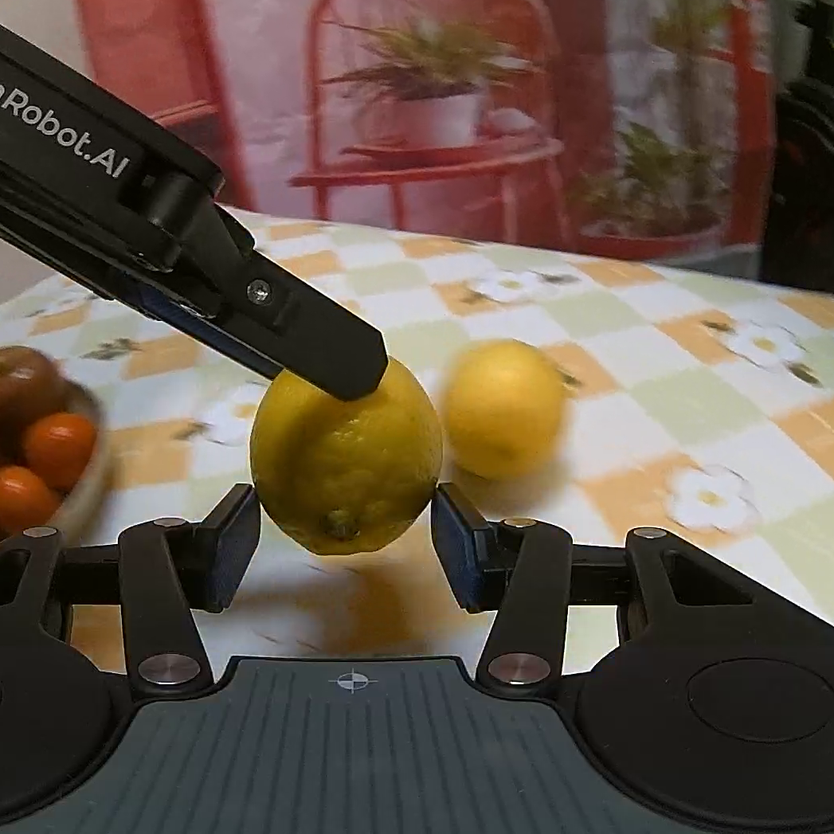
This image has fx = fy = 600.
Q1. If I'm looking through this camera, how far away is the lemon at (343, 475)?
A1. Around 5.1in.

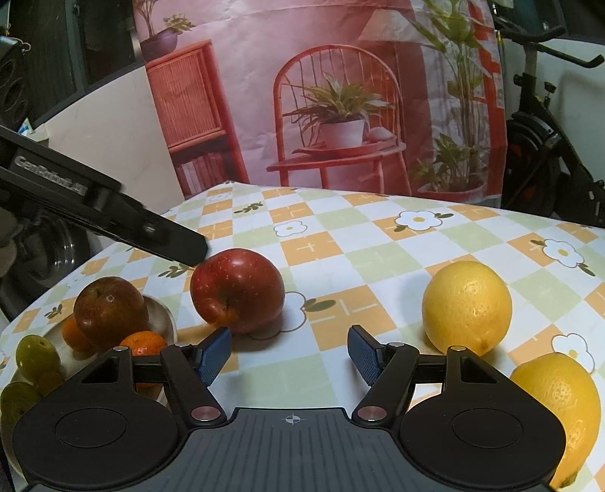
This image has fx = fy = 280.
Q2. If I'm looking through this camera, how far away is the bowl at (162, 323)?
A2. Around 7.8in.

